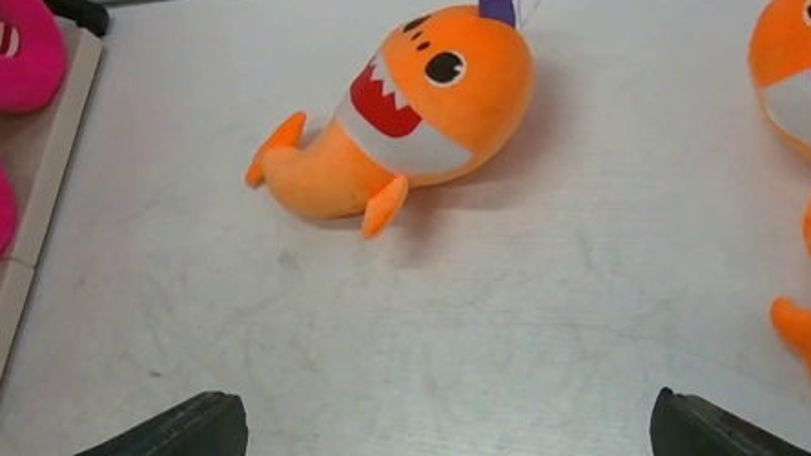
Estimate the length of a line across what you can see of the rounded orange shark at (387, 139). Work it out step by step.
True span ≈ 19.4 cm
Edges: (298, 214), (517, 31)
Apparent span = √((517 - 298)² + (214 - 31)²) = 285 px
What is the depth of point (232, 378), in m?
0.50
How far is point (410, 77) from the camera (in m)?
0.42
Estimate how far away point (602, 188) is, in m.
0.46
